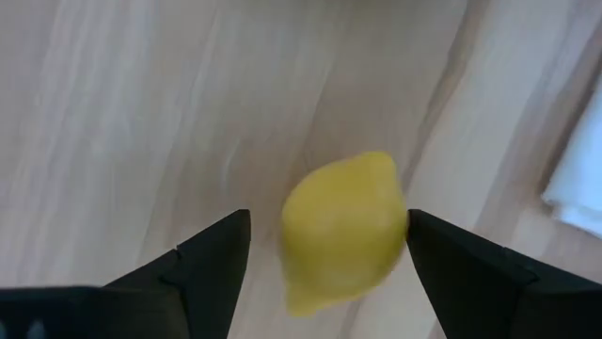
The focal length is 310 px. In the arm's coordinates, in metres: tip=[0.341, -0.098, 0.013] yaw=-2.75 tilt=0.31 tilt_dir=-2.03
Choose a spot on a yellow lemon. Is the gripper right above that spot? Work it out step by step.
Yellow lemon: at (343, 229)
Where the gripper would land: (331, 225)
Error right in the image: about 0.000 m
Error up in the image: about 0.003 m
Image right, in the arm's axes = (cos(yaw), sin(yaw)) = (cos(-2.75), sin(-2.75)) = (-0.924, -0.382)
Image up, in the arm's axes = (-sin(yaw), cos(yaw)) = (0.382, -0.924)
Move = error right * image right + error up * image up = 0.000 * (-0.924, -0.382) + 0.003 * (0.382, -0.924) = (0.001, -0.003) m
Goal = tip + move = (0.341, -0.098) + (0.001, -0.003) = (0.342, -0.101) m
Distance to move = sqrt(0.001^2 + (-0.003)^2) = 0.003 m
Lined up (within 0.02 m)? 0.003 < 0.02, so yes
